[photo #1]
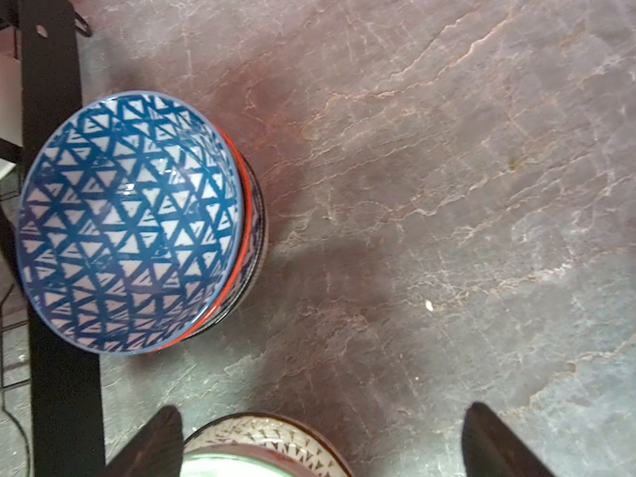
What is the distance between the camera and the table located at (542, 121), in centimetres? 23.3
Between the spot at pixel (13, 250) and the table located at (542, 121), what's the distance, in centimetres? 32.0
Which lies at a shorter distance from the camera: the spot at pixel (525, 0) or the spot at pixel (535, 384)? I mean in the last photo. spot at pixel (535, 384)
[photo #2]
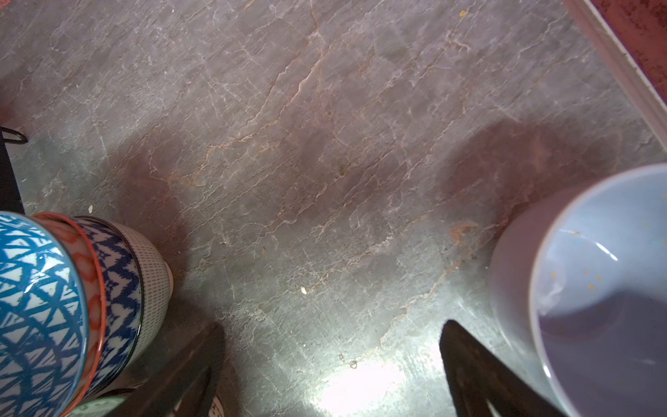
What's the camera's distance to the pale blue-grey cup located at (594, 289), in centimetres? 15.1
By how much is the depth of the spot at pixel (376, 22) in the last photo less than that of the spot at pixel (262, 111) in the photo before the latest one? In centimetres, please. 7.3
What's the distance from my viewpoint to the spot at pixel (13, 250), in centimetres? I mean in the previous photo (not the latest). 21.0
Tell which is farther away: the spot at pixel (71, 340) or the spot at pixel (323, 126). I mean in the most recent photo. spot at pixel (323, 126)
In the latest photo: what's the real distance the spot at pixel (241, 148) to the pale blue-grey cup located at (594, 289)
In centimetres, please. 27.6
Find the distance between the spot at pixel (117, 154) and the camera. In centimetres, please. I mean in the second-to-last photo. 21.0
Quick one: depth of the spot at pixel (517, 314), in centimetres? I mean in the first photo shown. 22.0
